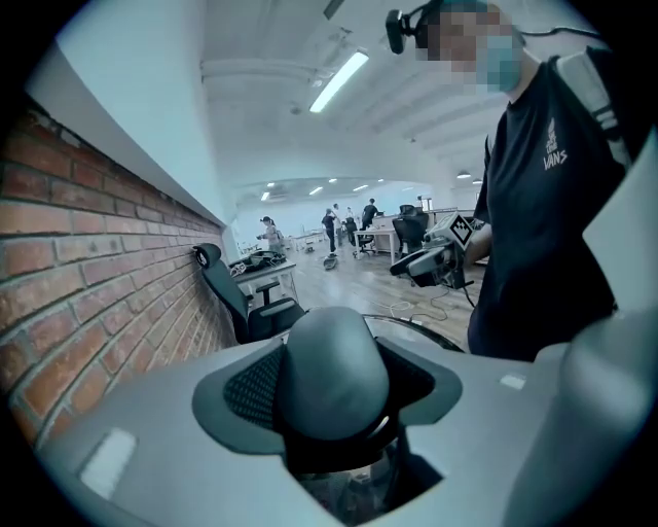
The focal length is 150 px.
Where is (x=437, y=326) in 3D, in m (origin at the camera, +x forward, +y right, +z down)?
(1.451, 1.216, 0.727)

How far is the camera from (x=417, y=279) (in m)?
0.34

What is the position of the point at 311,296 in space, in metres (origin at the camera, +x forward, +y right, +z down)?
(2.638, -0.306, 0.609)

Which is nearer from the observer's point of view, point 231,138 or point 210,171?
point 210,171

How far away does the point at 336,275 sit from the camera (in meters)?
3.37

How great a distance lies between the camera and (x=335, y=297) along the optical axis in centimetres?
250.3

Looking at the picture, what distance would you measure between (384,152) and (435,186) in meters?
2.21

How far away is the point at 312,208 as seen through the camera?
5.19 metres

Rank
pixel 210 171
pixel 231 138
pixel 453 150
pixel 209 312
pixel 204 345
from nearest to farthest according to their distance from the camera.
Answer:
pixel 204 345, pixel 209 312, pixel 210 171, pixel 231 138, pixel 453 150

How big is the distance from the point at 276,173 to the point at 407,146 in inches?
142.35

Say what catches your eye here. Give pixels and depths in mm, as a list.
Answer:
- rounded dark handle (335,376): 84 mm

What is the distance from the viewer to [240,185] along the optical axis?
2.48m

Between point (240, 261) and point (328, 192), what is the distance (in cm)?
433.1

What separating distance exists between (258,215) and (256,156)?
2488 millimetres

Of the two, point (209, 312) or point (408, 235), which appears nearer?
point (209, 312)

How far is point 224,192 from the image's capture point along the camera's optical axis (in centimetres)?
239.4

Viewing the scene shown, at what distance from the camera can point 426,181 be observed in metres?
4.03

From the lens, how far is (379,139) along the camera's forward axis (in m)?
3.16
